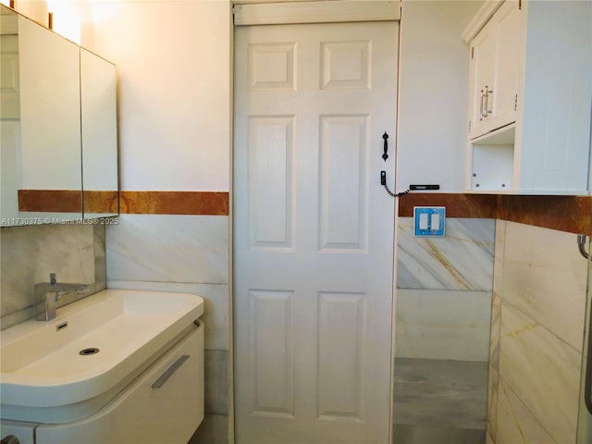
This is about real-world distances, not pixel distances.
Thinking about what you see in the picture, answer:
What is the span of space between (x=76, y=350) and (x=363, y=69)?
5.32 feet

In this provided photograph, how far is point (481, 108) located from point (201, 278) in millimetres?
1356

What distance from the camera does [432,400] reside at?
1.63 metres

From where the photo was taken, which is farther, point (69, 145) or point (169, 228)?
point (169, 228)

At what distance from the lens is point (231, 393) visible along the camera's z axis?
173cm

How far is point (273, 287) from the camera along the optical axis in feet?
5.74

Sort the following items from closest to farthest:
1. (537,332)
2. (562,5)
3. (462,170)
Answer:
(562,5) < (537,332) < (462,170)

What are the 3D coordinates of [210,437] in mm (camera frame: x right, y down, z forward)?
(-406, 1026, 1716)

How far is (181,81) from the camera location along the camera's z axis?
5.33 feet

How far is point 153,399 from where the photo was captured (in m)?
1.18

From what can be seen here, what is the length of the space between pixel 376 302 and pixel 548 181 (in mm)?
904

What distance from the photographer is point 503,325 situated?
1.48 meters

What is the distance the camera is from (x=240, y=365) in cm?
178

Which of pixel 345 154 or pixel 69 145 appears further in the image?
pixel 345 154

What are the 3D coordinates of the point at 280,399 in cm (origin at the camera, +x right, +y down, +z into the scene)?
(-7, 87, 177)

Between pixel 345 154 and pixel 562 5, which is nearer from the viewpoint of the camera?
pixel 562 5

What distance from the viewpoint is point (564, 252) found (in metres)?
1.07

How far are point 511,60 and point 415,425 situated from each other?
4.98 feet

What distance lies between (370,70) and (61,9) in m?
1.30

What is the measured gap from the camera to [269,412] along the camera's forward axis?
70.2 inches

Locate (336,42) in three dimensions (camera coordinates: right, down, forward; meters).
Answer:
(0.18, -0.83, 1.66)

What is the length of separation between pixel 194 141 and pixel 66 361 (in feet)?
3.22

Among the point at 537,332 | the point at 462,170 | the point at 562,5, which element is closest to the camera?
the point at 562,5
